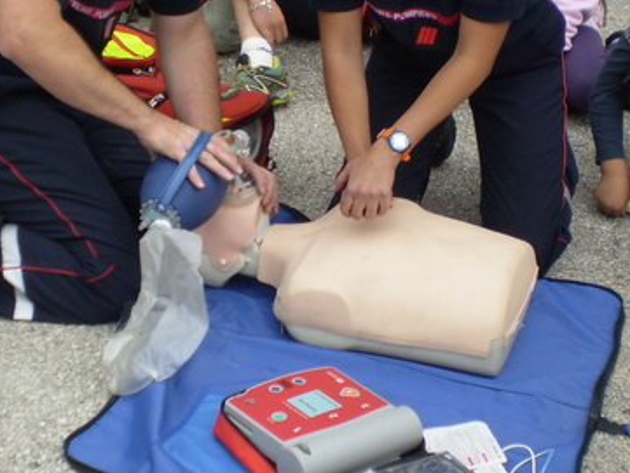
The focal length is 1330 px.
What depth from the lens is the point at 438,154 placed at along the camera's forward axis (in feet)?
13.1

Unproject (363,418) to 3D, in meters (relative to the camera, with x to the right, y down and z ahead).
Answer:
(0.09, 0.34, 2.57)

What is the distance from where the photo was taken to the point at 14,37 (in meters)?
2.82

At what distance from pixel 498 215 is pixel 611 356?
533mm

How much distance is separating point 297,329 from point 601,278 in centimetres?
90

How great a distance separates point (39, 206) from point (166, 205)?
1.47 feet

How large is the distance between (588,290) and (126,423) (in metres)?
1.23

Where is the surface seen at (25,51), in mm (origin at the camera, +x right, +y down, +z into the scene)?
(-624, -398, 2839)

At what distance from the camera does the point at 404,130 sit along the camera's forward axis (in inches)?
123

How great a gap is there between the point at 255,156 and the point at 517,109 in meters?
0.83

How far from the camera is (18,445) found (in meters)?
2.71

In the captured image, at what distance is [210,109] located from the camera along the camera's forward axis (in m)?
3.39

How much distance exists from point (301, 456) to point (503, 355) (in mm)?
685

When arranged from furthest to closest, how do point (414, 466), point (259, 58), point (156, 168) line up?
point (259, 58)
point (156, 168)
point (414, 466)

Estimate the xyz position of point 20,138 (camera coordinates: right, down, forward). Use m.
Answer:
(-0.71, -0.24, 3.19)

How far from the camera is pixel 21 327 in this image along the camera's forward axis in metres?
3.12

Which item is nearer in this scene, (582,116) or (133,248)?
(133,248)

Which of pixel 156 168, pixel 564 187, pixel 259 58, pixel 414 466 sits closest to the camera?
pixel 414 466

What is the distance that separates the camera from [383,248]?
10.0ft

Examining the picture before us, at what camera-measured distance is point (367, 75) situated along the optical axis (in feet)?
12.2

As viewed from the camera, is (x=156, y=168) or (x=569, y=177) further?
(x=569, y=177)

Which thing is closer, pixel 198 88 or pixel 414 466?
pixel 414 466

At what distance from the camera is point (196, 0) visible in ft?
11.1
